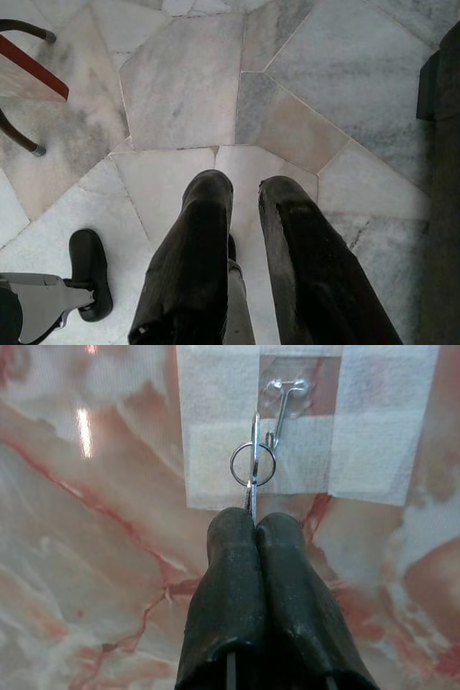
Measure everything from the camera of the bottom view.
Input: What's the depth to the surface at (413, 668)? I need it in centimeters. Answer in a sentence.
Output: Along the camera's viewing axis, the surface at (413, 668) is 16.8 cm out.
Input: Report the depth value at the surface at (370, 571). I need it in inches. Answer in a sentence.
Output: The camera is separated from the surface at (370, 571) by 5.6 in.
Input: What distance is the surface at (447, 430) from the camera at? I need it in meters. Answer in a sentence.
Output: The distance from the camera to the surface at (447, 430) is 0.109 m.
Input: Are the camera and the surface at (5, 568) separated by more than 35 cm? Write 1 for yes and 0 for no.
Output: 0
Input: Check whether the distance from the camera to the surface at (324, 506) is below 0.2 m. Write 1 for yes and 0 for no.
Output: 1
